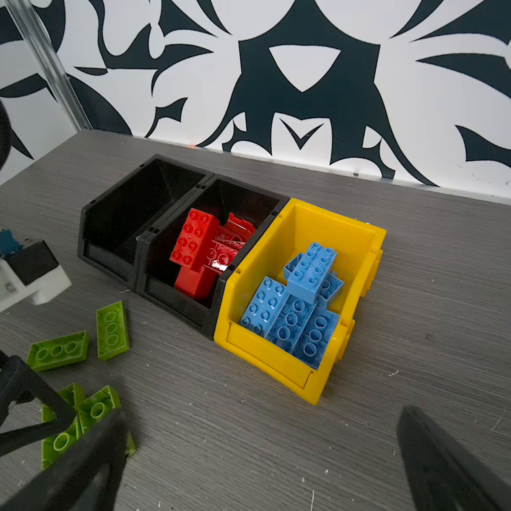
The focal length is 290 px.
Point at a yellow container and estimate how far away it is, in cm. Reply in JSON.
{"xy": [304, 224], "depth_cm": 36.7}
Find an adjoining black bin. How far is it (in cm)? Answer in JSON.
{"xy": [162, 183], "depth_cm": 47.7}
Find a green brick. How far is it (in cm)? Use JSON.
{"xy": [111, 325], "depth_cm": 34.9}
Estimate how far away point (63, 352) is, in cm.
33.3
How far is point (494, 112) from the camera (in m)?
0.41
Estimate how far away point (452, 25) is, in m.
0.37
